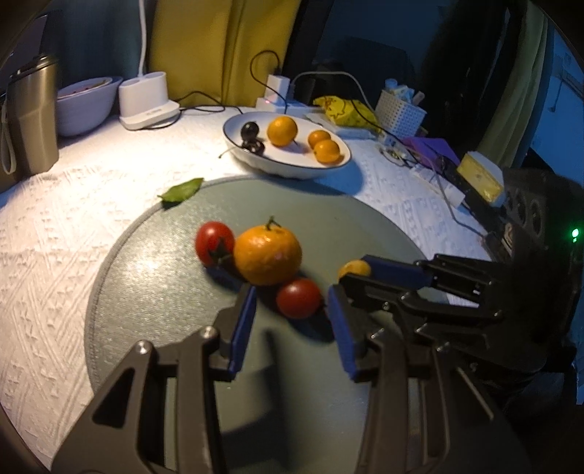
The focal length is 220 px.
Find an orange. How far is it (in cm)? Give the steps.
Pixel: (266, 252)
Edge pixels: (238, 270), (297, 240)
Apparent size = √((297 − 238)² + (270 − 240)²) = 66 px
Real size ≈ 4.1 cm
Distance from the camera = focal length × real size / apparent size = 220 × 4.1 / 66 = 13.7 cm
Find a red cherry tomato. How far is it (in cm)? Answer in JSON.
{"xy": [211, 232], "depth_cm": 13.8}
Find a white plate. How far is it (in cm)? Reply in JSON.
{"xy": [276, 163], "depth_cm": 22.1}
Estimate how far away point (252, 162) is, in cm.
23.2
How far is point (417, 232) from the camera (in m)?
0.255
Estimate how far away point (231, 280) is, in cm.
15.1
